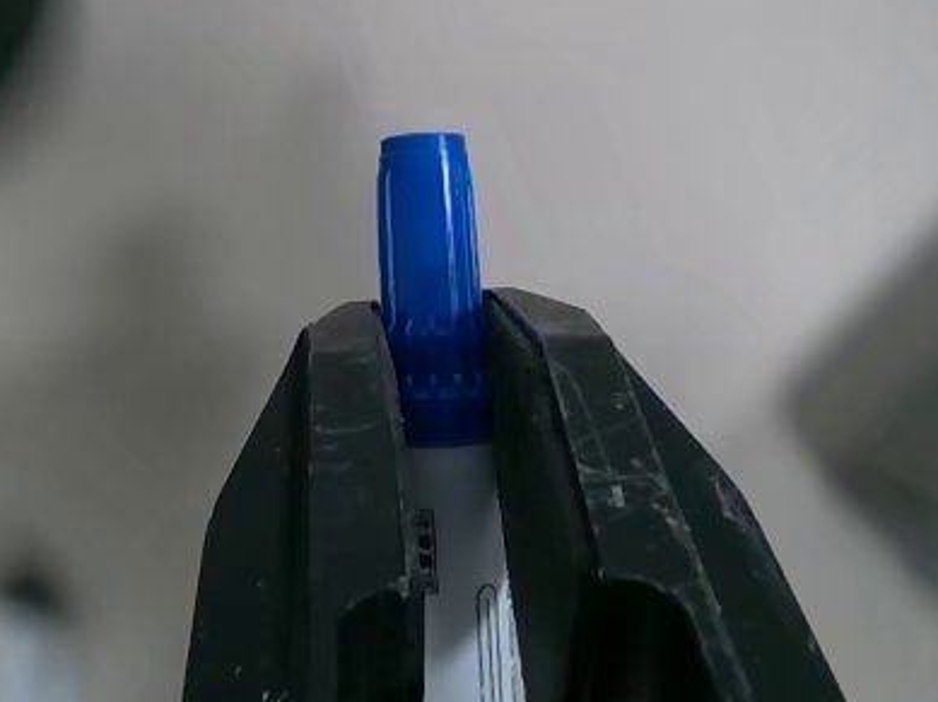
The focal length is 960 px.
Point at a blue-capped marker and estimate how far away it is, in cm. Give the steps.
Position in the image: (428, 268)
Edge pixels: (419, 133), (442, 446)
Size in pixels = √((442 - 419)² + (446 - 133)²) = 314 px
Real size ≈ 3.4 cm
Distance = focal length × real size / size in pixels = 960 × 3.4 / 314 = 10.4 cm
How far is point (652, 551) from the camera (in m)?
0.063
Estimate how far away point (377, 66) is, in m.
0.161
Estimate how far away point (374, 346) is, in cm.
8.9
